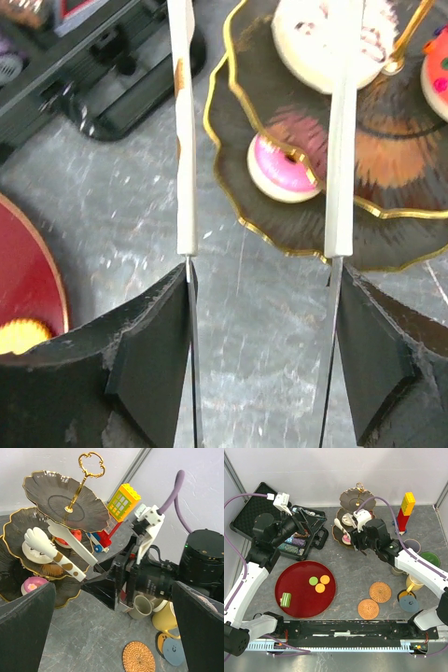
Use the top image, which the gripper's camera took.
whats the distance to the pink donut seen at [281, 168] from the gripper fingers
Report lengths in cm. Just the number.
17.5
